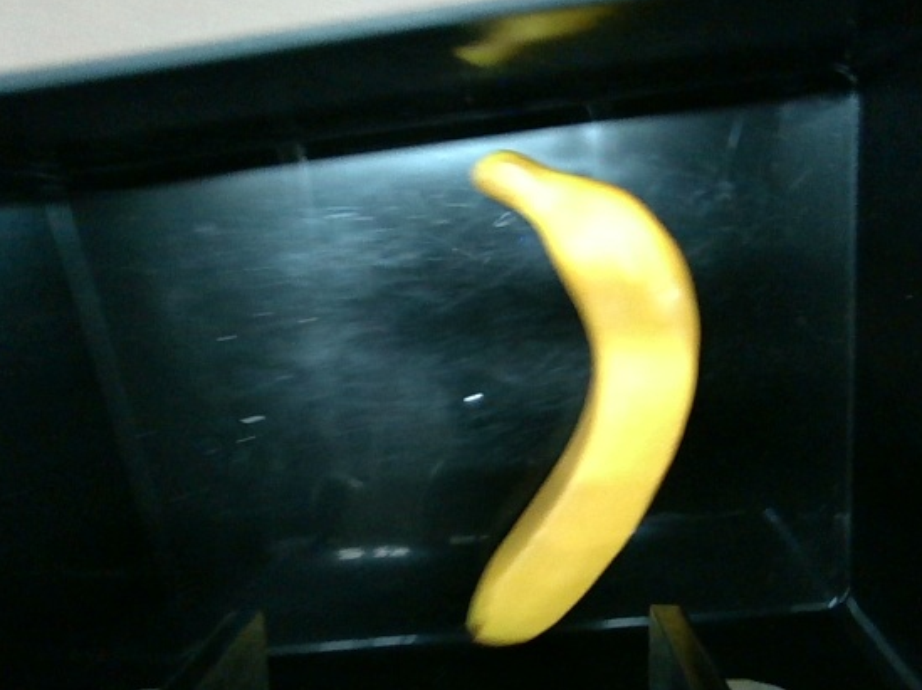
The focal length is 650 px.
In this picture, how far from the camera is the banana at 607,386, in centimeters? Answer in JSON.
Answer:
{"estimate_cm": 19.8}
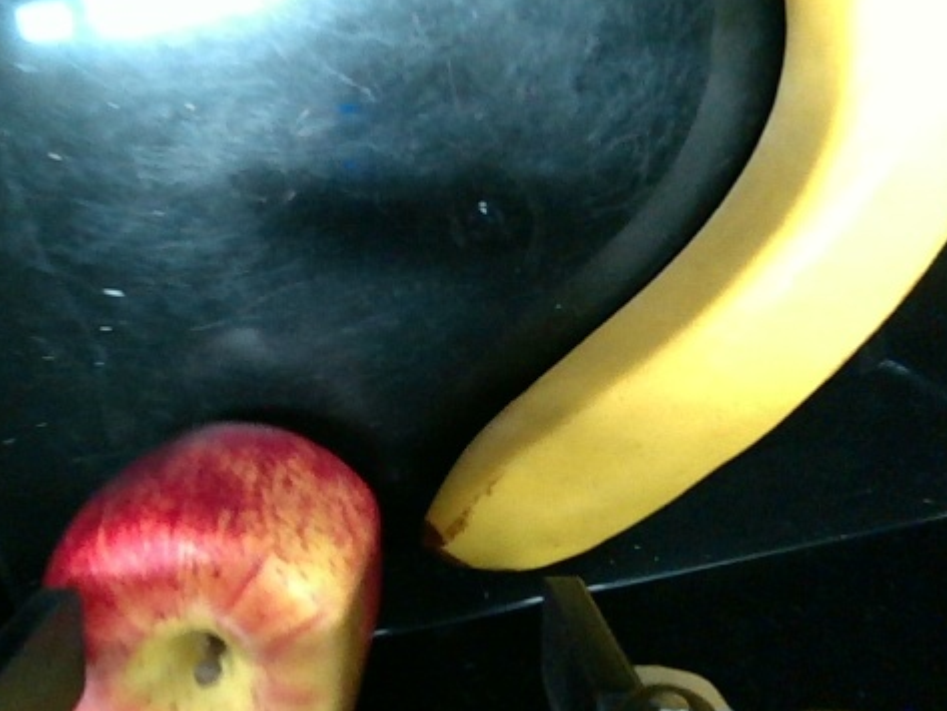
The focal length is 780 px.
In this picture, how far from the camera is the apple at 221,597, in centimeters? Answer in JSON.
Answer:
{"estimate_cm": 14.5}
